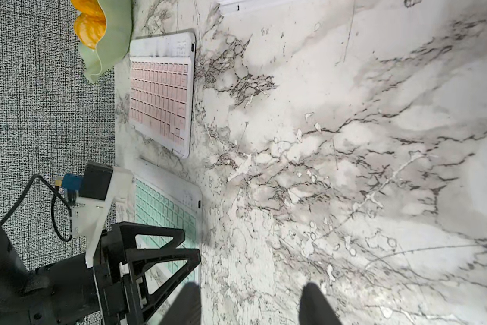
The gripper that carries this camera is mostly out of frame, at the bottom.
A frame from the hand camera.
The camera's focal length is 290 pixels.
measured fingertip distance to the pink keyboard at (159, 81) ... 40 cm
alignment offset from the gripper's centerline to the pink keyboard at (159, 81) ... left: 14 cm / down: 4 cm
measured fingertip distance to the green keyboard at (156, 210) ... 42 cm
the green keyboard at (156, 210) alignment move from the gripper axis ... left: 16 cm / down: 22 cm
